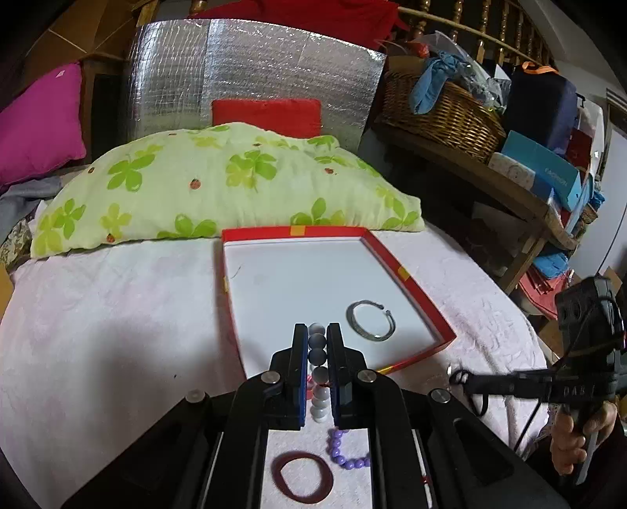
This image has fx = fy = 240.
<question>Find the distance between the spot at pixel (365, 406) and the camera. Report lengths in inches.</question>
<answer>2.8</answer>
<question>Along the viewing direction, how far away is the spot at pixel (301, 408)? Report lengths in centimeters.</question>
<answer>7.2</answer>
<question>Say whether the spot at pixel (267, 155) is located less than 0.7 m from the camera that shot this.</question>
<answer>yes</answer>
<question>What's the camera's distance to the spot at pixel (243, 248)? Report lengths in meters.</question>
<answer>0.361</answer>
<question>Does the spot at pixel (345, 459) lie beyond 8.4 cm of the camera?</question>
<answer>yes</answer>
